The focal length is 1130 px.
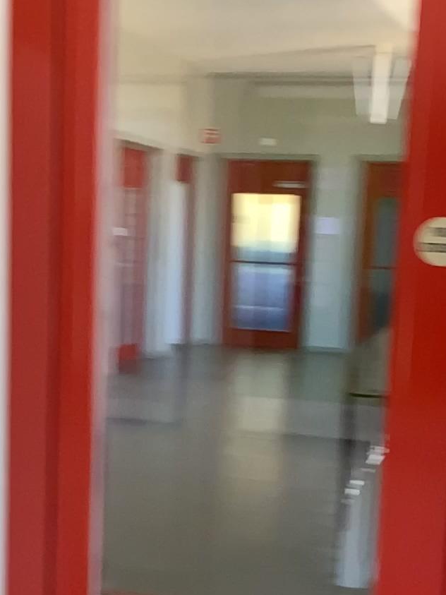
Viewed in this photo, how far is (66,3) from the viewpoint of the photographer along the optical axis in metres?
1.52

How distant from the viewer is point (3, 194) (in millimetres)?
1528

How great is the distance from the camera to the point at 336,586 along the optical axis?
4.71 metres

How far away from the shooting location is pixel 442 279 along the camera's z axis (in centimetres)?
140

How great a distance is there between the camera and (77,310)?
1.55 m

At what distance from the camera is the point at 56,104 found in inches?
60.0

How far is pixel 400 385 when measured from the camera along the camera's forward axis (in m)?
1.45

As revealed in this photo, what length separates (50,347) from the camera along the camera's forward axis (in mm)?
1546
